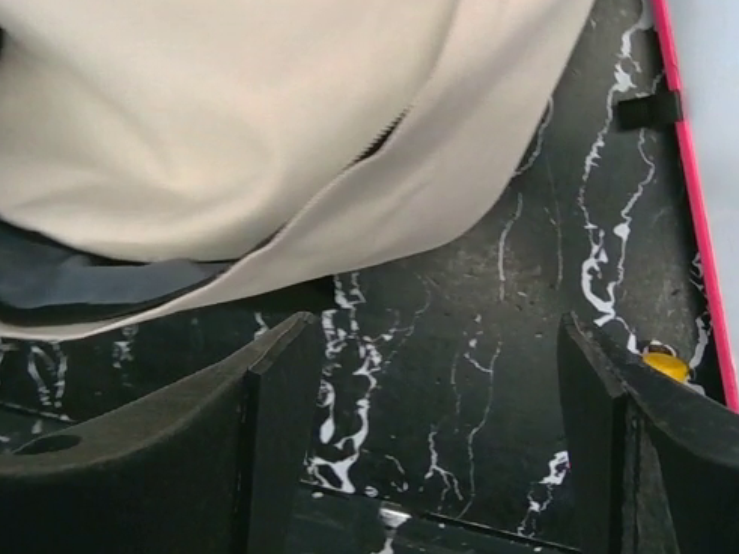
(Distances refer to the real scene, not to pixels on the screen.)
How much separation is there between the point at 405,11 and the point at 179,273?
12.1 centimetres

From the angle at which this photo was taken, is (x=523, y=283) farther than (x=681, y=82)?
Yes

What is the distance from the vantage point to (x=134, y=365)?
38.9 centimetres

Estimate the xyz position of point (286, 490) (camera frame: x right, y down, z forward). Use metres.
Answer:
(-0.015, 0.040, 0.130)

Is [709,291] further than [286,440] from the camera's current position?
Yes

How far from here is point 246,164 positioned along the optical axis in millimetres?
235

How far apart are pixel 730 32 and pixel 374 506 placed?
29.6 cm

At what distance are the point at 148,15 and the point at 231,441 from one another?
207 millimetres

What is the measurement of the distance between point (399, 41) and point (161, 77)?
8.8 centimetres

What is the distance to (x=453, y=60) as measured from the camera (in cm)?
18.2

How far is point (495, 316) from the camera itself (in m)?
0.324

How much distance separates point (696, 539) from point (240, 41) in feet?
0.752

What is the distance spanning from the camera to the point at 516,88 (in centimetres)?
20.1

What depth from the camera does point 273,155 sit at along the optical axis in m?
0.230

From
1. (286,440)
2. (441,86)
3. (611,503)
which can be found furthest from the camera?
(441,86)

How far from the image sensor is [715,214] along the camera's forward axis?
249mm

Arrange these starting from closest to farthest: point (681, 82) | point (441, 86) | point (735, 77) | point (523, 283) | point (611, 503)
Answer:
point (611, 503)
point (441, 86)
point (735, 77)
point (681, 82)
point (523, 283)

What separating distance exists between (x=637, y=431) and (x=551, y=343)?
24.5 centimetres

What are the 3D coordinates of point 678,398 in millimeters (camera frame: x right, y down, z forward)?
(44, 17, 88)

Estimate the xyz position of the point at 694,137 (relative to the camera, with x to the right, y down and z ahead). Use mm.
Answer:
(133, -57, 249)

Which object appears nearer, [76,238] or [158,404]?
[158,404]

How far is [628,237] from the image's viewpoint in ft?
0.972

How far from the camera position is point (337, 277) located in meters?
0.342
